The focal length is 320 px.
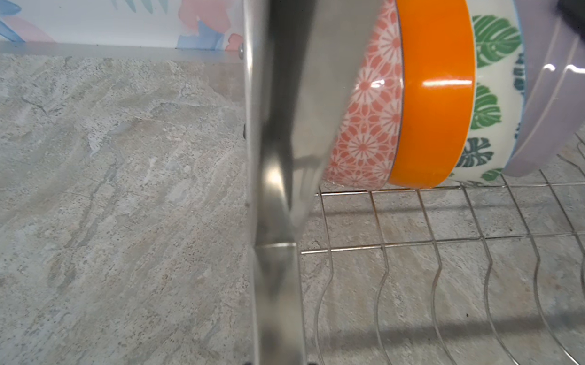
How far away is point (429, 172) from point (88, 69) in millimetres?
320

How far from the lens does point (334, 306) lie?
22.0cm

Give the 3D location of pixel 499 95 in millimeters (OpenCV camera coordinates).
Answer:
(90, -35, 140)

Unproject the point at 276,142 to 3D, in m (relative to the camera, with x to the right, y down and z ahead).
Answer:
(-0.003, -0.006, 0.051)

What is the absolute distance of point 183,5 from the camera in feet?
1.079

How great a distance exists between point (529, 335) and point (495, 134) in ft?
0.541

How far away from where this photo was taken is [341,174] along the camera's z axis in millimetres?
165

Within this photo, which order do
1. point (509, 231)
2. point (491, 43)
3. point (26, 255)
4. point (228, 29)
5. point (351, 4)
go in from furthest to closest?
point (228, 29), point (509, 231), point (26, 255), point (491, 43), point (351, 4)

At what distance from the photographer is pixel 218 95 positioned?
1.020 ft

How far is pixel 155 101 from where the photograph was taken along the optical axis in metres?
0.297

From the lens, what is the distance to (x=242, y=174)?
26.7 cm

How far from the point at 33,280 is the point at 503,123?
0.949ft

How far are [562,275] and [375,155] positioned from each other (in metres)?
0.218

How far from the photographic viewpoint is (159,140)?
27.6cm

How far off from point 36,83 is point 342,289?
0.322 m

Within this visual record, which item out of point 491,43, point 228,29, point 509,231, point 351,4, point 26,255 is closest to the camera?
point 351,4

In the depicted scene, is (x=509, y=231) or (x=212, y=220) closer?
(x=212, y=220)

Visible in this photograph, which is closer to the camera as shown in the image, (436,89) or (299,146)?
(299,146)

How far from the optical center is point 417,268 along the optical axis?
24.2cm

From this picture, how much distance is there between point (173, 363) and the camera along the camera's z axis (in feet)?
0.628

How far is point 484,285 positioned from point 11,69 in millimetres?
450

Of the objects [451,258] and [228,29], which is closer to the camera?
[451,258]

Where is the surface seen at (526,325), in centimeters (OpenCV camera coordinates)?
(17.1, 9.8, 22.9)
